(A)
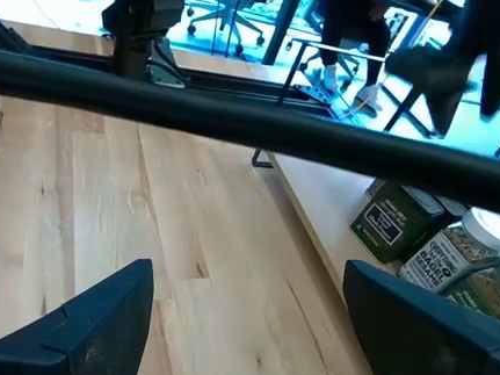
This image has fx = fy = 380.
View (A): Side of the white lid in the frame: right.
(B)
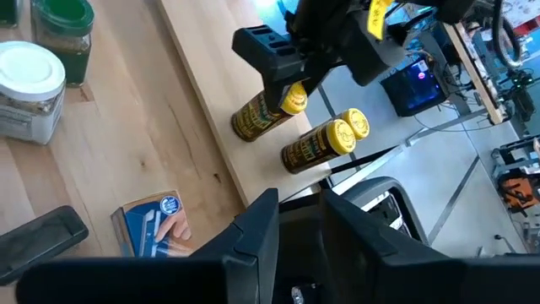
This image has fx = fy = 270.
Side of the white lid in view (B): left.
